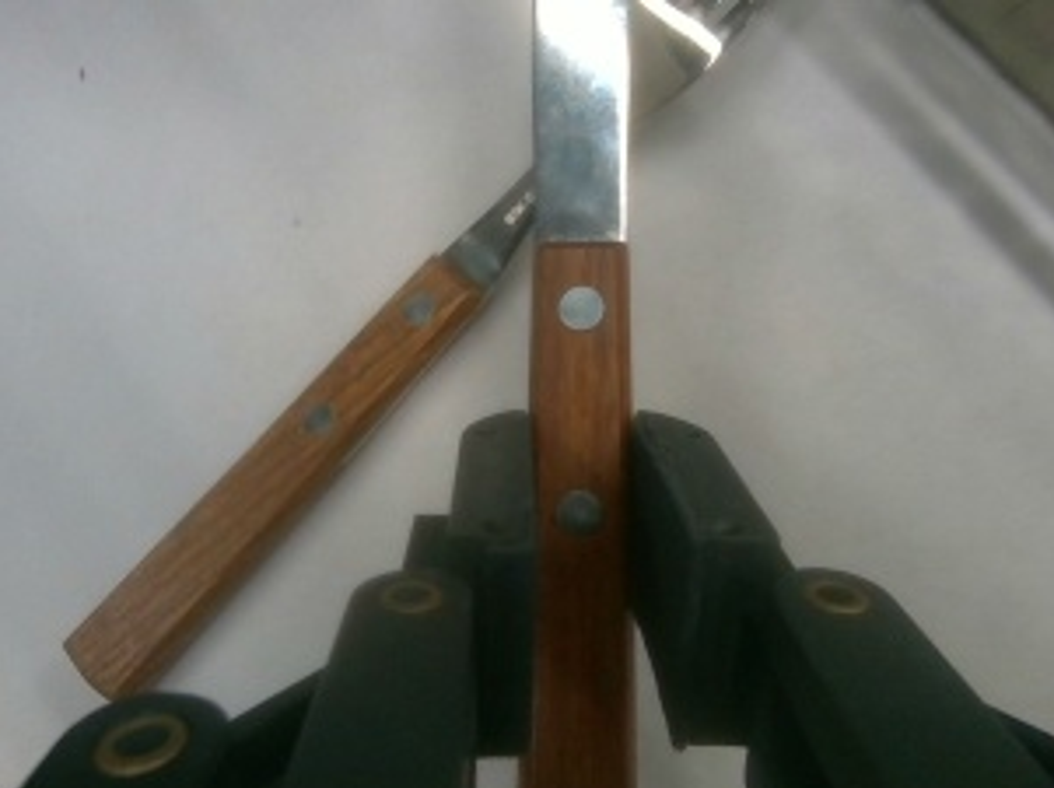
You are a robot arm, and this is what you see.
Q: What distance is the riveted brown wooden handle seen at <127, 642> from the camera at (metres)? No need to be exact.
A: 0.13 metres
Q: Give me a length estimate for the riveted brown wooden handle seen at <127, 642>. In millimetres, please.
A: 97 millimetres
